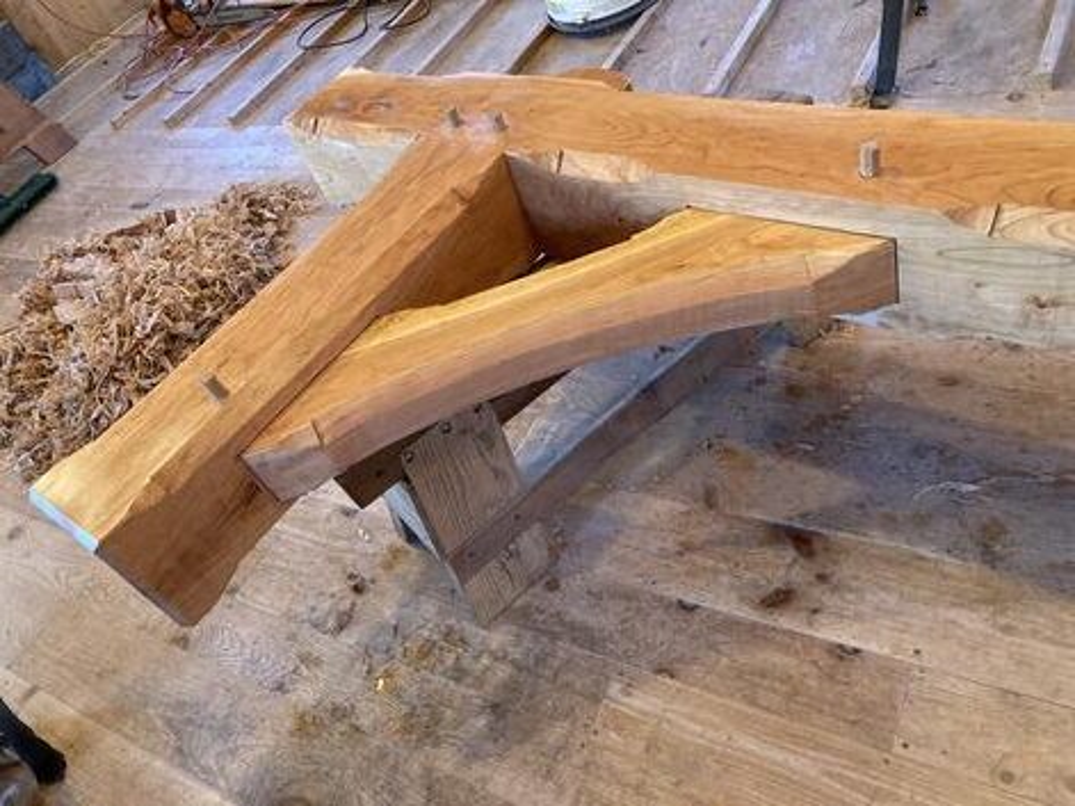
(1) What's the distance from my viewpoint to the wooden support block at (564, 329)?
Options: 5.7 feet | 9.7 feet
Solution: 5.7 feet
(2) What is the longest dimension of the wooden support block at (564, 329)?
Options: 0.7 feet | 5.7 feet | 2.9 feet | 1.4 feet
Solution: 2.9 feet
